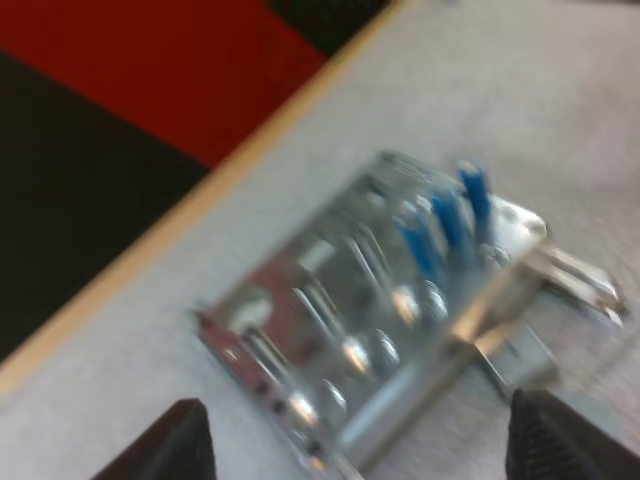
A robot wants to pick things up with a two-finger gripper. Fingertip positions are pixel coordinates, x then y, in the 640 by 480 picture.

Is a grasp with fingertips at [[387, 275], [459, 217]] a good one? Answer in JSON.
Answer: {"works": false, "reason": "blocked"}

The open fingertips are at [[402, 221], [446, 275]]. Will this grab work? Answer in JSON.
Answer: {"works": true}

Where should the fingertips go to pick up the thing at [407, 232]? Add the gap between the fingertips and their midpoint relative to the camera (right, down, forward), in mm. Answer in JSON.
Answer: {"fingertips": [[387, 248], [458, 253]], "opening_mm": 57, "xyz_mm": [66, 0, 452]}

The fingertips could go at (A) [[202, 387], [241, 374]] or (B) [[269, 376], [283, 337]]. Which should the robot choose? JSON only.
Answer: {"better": "B", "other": "misses"}

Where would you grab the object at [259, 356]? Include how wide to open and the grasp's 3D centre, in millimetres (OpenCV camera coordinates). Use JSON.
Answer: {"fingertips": [[246, 375], [287, 338]], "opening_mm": 39, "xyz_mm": [-48, 77, 446]}

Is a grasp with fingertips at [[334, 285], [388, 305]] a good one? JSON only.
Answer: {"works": false, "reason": "slips"}

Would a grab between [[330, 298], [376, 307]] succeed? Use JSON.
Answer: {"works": false, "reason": "finger_hits_object"}

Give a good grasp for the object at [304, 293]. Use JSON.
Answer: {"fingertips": [[300, 321], [341, 292]]}

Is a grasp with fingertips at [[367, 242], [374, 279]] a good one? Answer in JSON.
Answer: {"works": true}

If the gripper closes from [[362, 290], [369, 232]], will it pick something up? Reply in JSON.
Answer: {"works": true}

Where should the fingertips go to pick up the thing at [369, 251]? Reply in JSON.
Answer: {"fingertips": [[349, 262], [393, 249]]}

